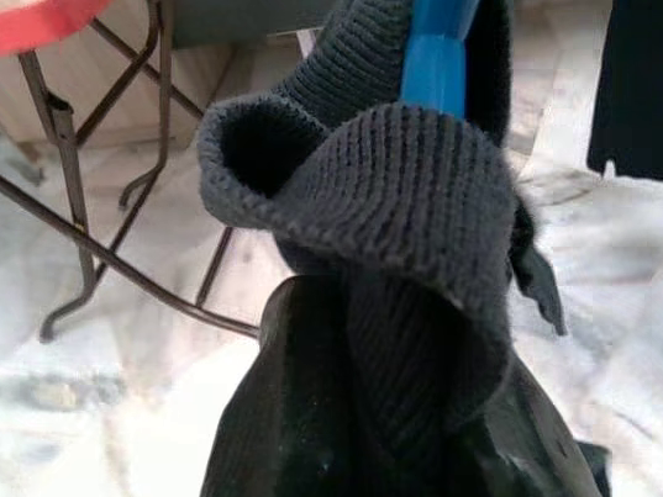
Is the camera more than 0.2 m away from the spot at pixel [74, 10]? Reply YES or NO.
YES
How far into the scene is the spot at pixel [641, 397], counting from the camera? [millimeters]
734
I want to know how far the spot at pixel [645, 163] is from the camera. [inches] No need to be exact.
31
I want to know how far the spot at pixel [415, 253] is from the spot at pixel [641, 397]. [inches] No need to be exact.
33
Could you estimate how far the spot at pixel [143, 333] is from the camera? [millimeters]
1016
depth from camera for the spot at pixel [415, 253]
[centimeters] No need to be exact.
6
